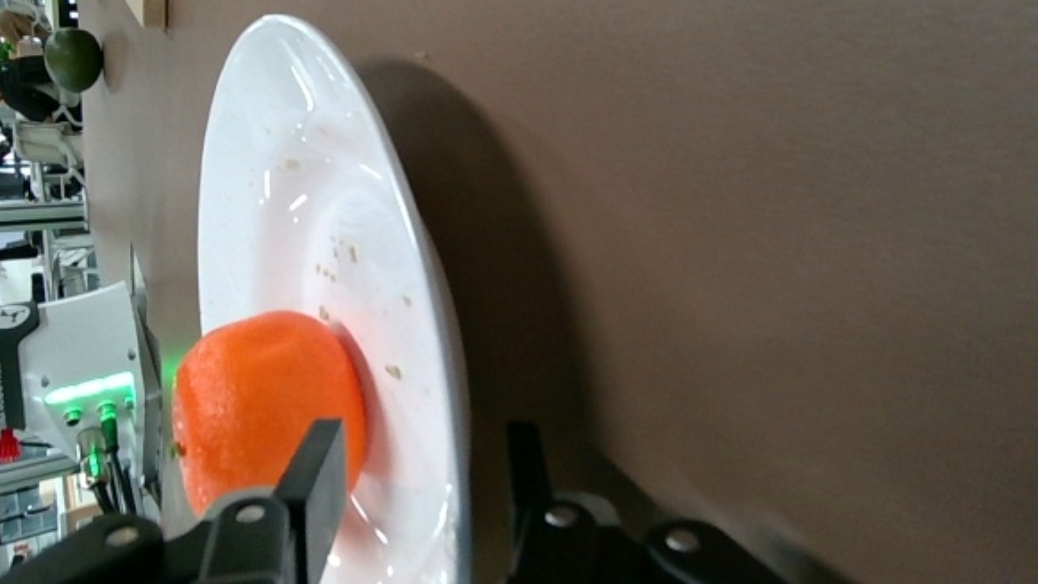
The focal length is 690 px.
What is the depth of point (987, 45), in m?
0.08
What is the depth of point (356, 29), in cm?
23.2
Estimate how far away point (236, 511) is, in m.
0.12
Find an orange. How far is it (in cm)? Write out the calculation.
Position in the image: (274, 372)
Opposite edges: (173, 424), (360, 392)
Apparent size = √((360 − 173)² + (424 − 392)²) = 190 px
Actual size ≈ 6.0 cm
Depth = focal length × actual size / apparent size = 690 × 6.0 / 190 = 21.8 cm
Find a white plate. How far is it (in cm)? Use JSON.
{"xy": [309, 220], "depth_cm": 25.3}
